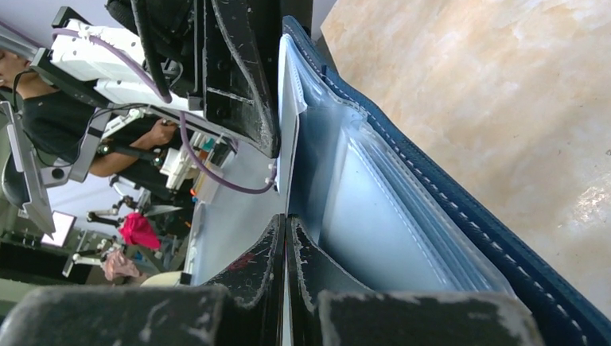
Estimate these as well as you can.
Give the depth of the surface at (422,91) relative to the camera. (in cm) 32.4 centimetres
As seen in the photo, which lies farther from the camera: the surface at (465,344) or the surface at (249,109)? The surface at (249,109)
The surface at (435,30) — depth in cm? 33.9 centimetres
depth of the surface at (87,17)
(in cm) 62.0 centimetres
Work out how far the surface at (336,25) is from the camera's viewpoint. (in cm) 57.2 centimetres
